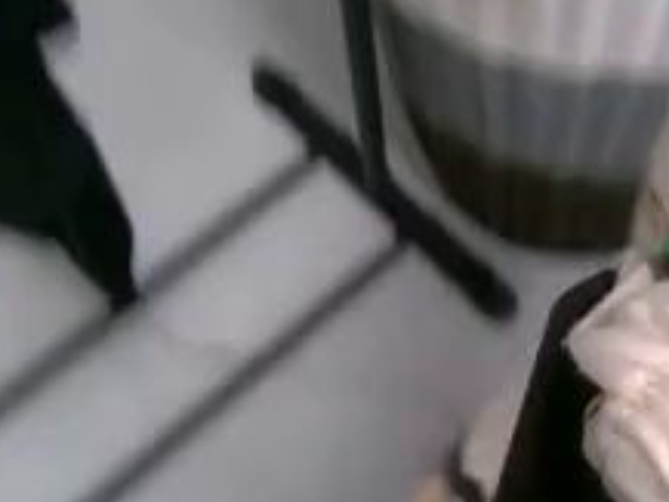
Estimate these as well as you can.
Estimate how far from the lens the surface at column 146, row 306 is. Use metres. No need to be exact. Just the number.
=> 1.08
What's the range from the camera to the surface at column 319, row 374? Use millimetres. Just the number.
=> 1023
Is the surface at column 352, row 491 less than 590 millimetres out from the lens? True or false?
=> false
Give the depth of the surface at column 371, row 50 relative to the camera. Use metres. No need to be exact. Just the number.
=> 0.86
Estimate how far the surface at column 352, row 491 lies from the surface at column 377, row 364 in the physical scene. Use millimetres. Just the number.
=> 132
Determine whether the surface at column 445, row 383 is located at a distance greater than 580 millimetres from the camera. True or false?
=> true
